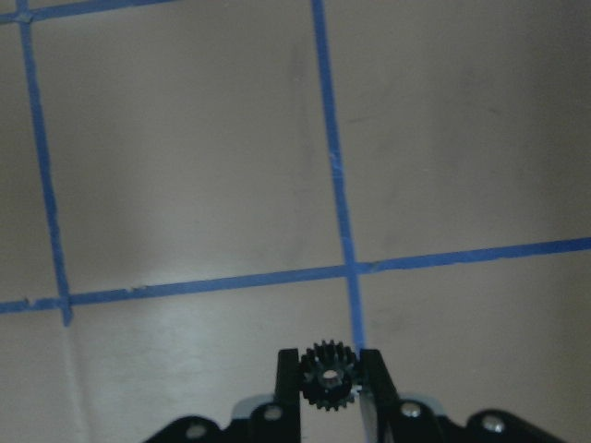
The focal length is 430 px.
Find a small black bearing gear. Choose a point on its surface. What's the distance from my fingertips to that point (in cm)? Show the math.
Where the fingertips would meet: at (328, 376), depth ≈ 16.0 cm
Small black bearing gear: at (327, 365), depth ≈ 14.0 cm
Ahead = object depth − fingertip depth = 14.0 − 16.0 = -2.0 cm
Right of the fingertips ≈ -0.2 cm
Down from the fingertips ≈ -1.1 cm
Total distance = √(ahead² + right² + down²) = √((-2.0)² + (-0.2)² + (-1.1)²) = 2.3 cm
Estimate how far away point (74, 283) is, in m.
0.349
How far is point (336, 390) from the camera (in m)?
0.133
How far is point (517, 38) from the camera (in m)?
0.322
